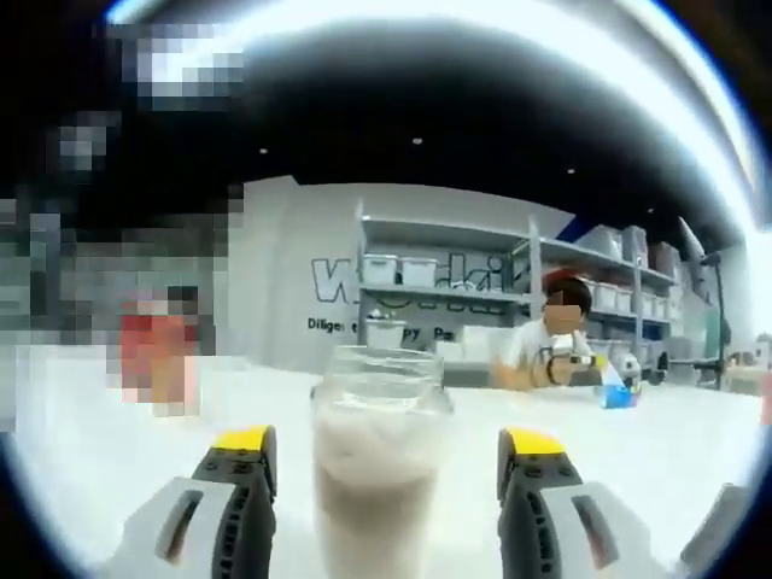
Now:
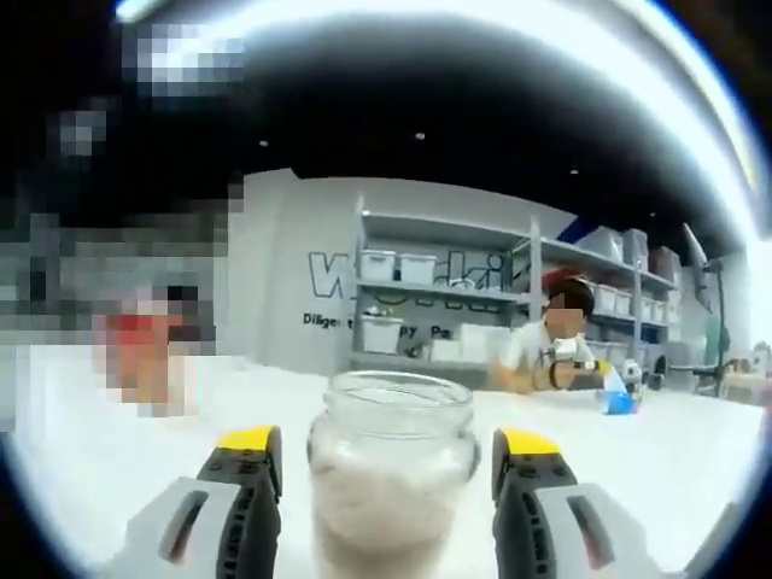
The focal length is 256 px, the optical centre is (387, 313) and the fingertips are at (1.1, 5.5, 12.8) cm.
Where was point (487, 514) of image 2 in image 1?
[492, 512]
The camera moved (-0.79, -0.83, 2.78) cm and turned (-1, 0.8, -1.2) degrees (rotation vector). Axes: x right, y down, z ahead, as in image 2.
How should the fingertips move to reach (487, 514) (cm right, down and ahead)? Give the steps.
In image 1: (492, 512)
Lens distortion: too large to triangulate
Depth by eye ≈ 19.1 cm
Right of the camera ≈ 10.5 cm
Down from the camera ≈ 21.1 cm
From the fingertips = (right, down, depth) - fingertips = (10.5, 21.1, 19.1) - (1.1, 5.5, 12.8) = (9.4, 15.6, 6.3) cm
If I closed now, would that point be between the fingertips? no
